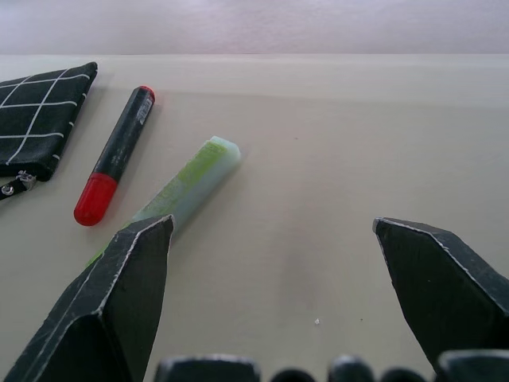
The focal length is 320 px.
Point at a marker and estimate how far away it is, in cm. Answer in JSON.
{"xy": [115, 156], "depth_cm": 21.3}
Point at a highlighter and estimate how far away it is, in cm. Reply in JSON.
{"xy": [187, 189], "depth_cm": 18.6}
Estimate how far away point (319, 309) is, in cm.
13.5
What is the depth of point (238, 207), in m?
0.180
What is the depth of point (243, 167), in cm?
19.5
